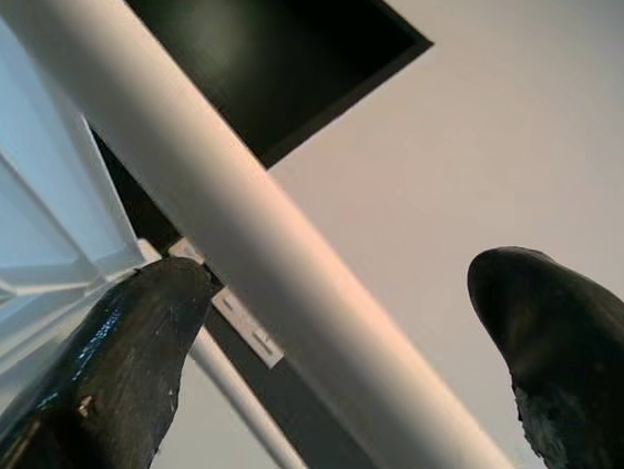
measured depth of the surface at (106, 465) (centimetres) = 6
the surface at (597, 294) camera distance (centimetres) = 7
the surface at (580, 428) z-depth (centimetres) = 7
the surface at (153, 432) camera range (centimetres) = 7
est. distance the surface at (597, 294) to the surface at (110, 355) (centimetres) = 8
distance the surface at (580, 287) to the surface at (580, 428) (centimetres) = 2
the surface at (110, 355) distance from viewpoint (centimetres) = 6
